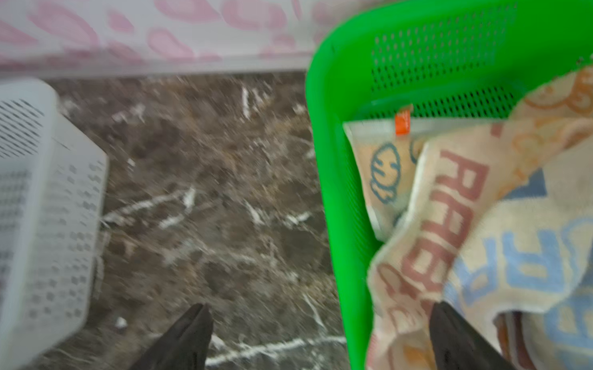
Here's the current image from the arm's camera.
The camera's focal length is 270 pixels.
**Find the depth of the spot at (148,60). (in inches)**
15.4

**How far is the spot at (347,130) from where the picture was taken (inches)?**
10.5

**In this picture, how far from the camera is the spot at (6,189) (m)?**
0.389

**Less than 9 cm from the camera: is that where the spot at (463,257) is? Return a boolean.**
False

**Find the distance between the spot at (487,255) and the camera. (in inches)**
7.3

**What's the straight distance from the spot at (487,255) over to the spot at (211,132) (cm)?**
31.1

